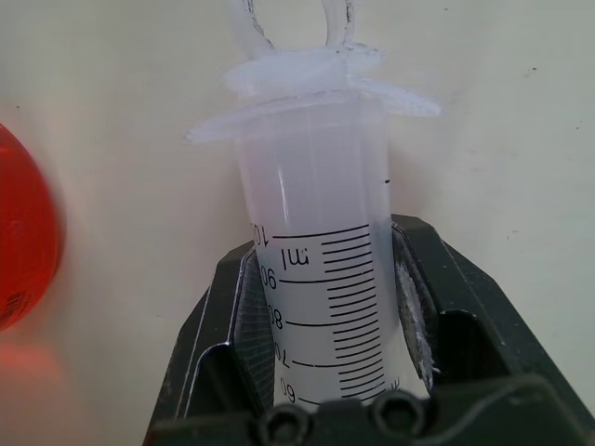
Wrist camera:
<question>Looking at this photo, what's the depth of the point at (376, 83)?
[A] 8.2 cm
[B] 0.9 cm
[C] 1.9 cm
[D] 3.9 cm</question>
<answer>[A]</answer>
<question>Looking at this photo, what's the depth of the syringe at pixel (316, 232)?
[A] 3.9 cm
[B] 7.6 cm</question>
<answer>[B]</answer>
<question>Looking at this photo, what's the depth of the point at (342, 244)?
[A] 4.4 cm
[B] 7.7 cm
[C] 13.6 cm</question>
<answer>[B]</answer>
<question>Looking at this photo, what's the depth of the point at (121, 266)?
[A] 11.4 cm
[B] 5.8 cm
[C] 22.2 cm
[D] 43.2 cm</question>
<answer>[A]</answer>
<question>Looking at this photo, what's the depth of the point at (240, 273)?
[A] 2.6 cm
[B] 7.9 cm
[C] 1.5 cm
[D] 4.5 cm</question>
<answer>[B]</answer>
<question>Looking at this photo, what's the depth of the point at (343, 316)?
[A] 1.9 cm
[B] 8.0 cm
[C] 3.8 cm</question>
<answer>[B]</answer>
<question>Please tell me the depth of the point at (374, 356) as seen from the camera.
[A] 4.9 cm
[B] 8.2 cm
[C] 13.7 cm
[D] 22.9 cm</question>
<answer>[B]</answer>
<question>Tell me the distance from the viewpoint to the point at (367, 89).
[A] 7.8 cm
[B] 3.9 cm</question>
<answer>[A]</answer>
